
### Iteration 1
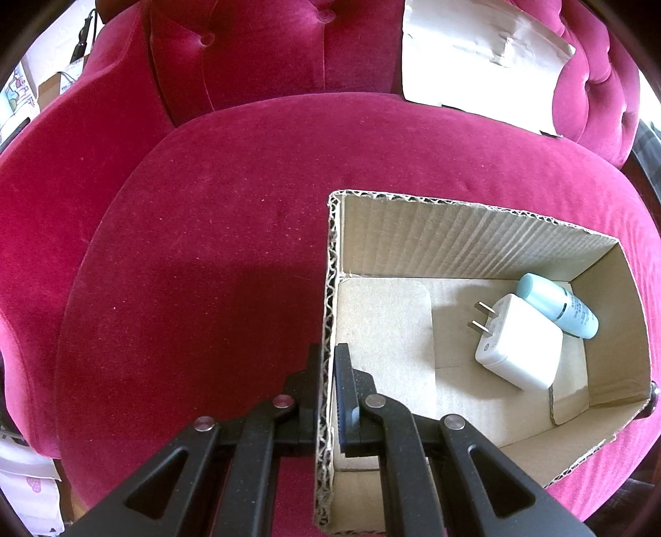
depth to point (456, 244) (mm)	142
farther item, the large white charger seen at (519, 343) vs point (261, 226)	point (261, 226)
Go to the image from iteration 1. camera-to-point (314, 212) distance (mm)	223
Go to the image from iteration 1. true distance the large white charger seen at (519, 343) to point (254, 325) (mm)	184

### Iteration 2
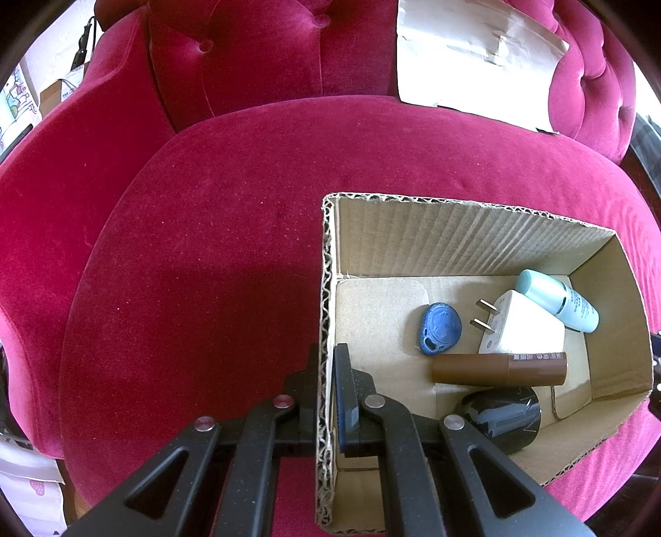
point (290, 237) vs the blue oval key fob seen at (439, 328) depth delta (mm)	68
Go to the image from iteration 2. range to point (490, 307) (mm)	158
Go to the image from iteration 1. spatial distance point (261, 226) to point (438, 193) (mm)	175

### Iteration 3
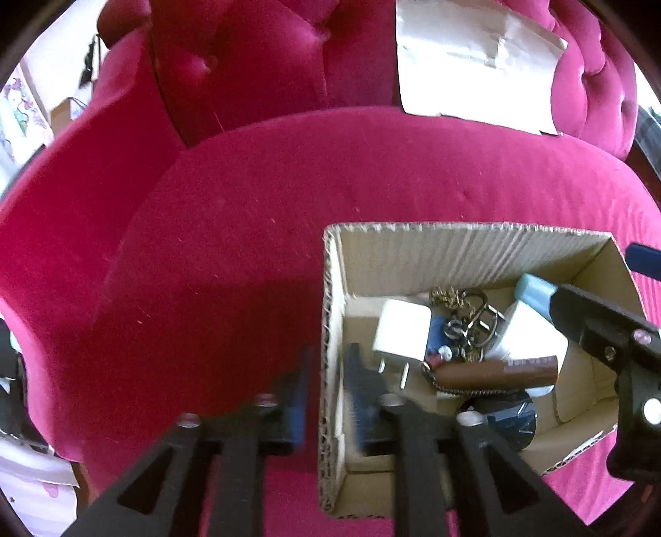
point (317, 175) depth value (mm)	295
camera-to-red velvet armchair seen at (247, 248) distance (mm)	255
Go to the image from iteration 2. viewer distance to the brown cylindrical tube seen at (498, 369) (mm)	112
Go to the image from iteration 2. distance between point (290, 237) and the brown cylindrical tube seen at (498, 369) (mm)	192
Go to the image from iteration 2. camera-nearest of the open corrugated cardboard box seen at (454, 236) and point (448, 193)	open corrugated cardboard box seen at (454, 236)
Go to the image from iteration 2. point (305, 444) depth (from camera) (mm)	67
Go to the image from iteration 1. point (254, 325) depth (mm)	182
